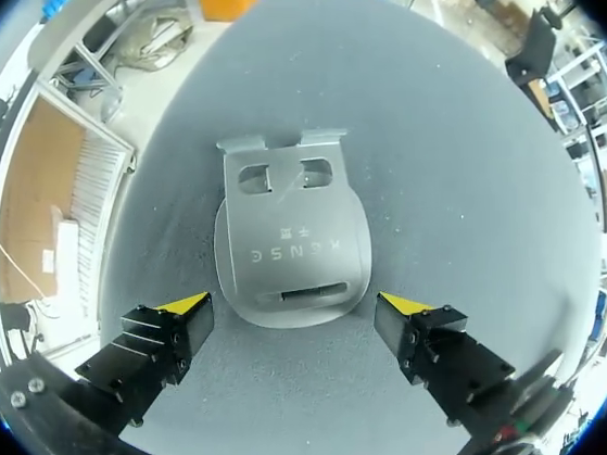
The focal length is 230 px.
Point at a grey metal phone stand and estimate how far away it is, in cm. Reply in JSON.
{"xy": [289, 237], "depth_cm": 10.3}
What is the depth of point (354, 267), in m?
0.103
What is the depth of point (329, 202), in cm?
10.7
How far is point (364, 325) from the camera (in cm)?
12.0
